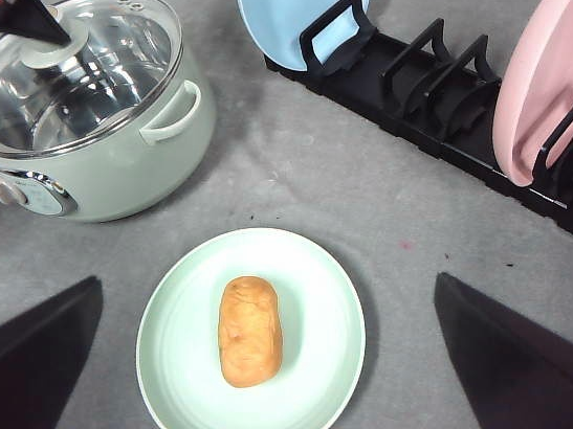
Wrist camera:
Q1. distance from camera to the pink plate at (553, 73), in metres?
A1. 0.447 metres.

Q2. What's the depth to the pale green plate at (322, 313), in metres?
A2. 0.422 metres.

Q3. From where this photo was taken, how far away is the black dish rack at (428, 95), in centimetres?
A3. 46.0 centimetres.

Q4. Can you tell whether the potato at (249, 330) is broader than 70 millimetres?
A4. No.

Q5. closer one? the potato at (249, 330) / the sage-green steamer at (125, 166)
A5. The potato.

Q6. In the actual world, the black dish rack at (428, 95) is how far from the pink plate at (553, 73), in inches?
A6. 4.5 inches.

